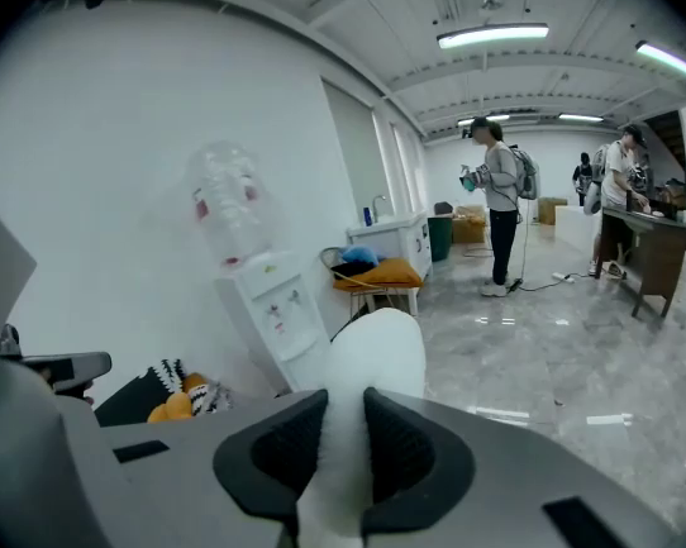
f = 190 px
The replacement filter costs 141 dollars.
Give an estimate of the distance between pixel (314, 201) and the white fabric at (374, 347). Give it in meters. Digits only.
1.39
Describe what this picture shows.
A gripper is seen up close in a bright white room with a shiny floor, a water dispenser by the wall, and people standing further back.
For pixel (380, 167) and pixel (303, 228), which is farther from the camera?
pixel (380, 167)
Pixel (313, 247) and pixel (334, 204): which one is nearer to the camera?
pixel (313, 247)
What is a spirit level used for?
It is used to check whether a surface is level or upright.
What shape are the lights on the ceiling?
Long and straight, like bars
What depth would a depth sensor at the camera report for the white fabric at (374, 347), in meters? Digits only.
0.11
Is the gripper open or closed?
Closed around something white
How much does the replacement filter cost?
141 dollars
